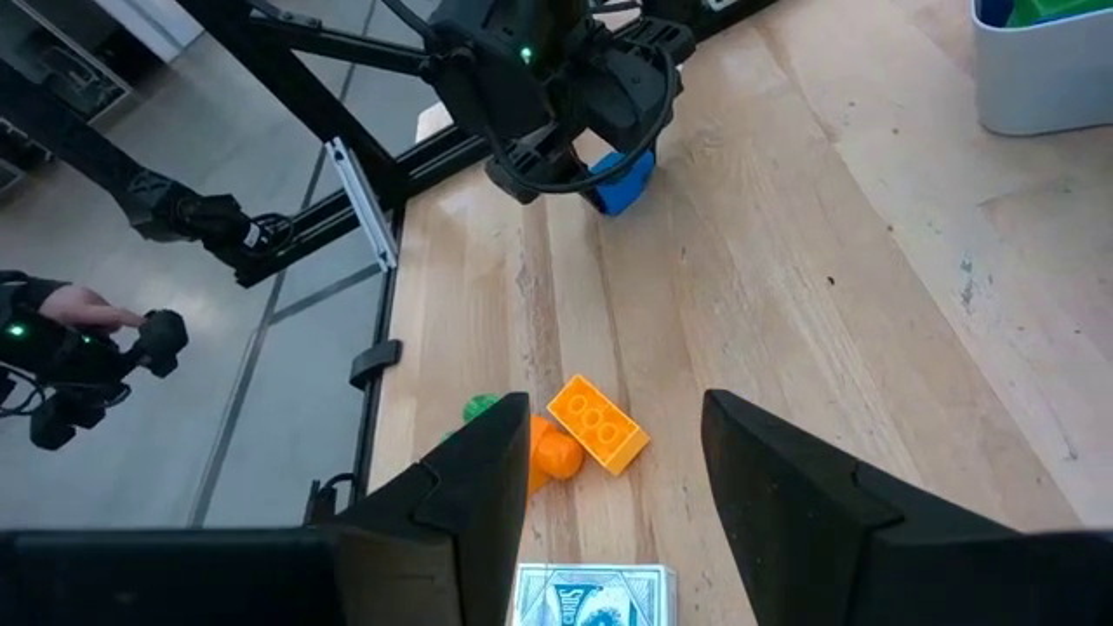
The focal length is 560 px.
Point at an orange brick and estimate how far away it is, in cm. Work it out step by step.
Pixel: (609, 433)
Edge pixels: (579, 442), (614, 408)
Apparent span = √((614 − 579)² + (442 − 408)²) = 49 px
Real span ≈ 3.1 cm
Distance = focal length × real span ÷ apparent span = 560 × 3.1 ÷ 49 = 35.4 cm
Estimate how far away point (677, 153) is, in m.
0.48
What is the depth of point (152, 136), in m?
5.22
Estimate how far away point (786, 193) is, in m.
0.40
